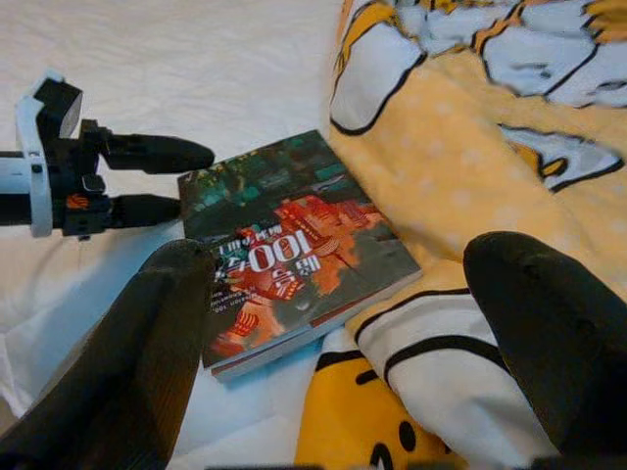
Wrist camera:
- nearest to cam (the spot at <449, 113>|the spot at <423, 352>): the spot at <423, 352>
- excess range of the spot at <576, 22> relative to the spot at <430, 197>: 22.6 cm
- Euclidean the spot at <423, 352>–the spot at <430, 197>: 10.6 cm
